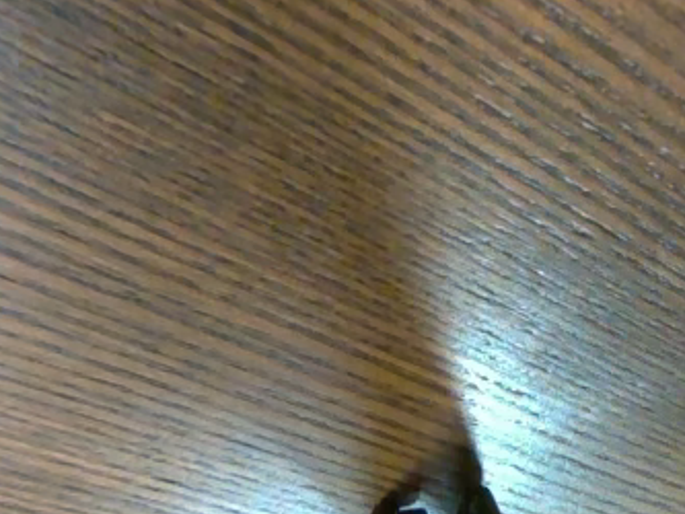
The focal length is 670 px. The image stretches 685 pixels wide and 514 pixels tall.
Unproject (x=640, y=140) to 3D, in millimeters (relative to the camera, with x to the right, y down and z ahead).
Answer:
(31, -12, 68)

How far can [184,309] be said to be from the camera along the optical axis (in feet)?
0.244

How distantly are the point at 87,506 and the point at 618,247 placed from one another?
0.074 m

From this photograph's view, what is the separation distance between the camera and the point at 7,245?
69 mm

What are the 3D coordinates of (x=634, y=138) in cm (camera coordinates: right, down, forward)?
(3.1, -1.2, 6.8)

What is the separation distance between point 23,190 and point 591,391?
0.070 m

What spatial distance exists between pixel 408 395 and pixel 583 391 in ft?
0.077

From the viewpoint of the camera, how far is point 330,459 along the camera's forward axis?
87mm

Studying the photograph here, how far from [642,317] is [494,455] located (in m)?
0.028

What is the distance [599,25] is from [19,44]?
0.052 meters

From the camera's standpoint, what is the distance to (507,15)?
0.061 meters

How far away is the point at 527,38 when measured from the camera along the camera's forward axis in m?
0.063

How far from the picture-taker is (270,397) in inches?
3.20

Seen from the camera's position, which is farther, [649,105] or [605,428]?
[605,428]

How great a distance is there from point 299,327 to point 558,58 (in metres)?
0.040

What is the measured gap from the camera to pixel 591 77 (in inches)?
2.54

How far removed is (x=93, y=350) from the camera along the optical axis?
0.249 feet

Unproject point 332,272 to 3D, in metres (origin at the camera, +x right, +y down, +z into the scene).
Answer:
(-0.001, 0.002, 0.073)

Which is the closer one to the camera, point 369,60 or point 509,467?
point 369,60

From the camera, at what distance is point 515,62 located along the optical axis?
0.064 metres

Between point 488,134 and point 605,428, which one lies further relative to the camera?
point 605,428
